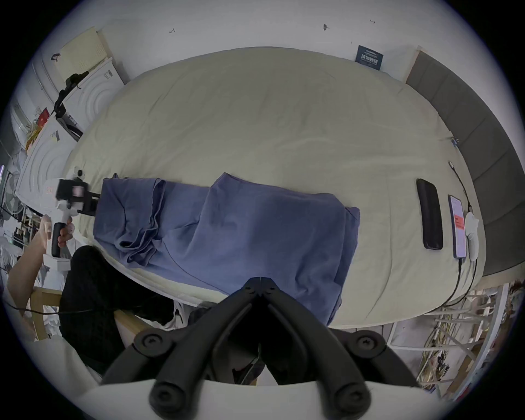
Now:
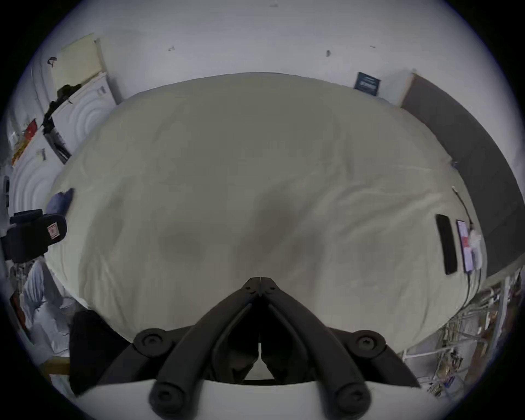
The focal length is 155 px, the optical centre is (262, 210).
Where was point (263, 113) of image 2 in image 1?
[240, 82]
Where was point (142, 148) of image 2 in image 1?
[142, 118]
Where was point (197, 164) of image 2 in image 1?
[178, 125]
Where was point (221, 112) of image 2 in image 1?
[206, 84]
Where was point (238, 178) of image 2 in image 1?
[203, 131]
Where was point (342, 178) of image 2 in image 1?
[294, 127]
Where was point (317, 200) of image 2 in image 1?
[261, 143]
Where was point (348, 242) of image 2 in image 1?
[282, 177]
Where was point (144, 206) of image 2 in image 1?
[138, 158]
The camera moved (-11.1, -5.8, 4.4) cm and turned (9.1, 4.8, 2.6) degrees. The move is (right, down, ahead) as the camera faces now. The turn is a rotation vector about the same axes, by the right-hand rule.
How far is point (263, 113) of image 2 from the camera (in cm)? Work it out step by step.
Match in image 1: (240, 82)
Lens distortion: too large to triangulate
Depth ≈ 34.5 cm
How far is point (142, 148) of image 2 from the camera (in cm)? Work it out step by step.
Match in image 1: (142, 118)
Lens distortion: too large to triangulate
Depth ≈ 29.2 cm
